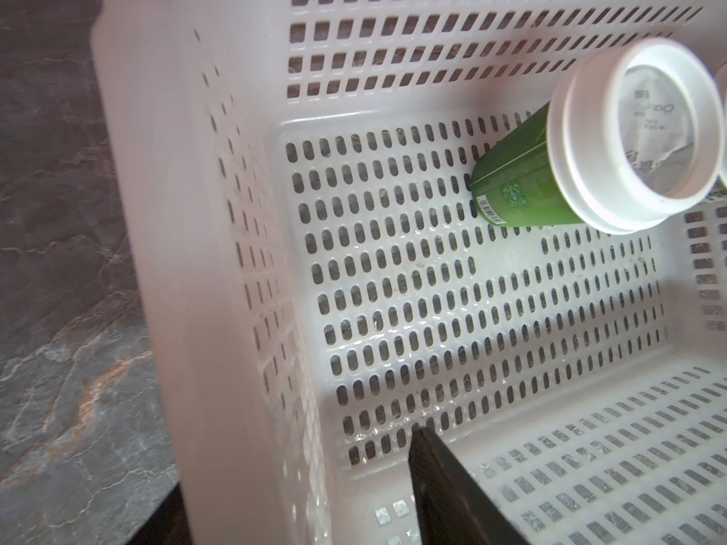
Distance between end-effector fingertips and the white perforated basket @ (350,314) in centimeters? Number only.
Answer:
8.0
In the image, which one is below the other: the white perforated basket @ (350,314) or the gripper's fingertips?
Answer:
the gripper's fingertips
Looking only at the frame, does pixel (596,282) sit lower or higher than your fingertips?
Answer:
higher
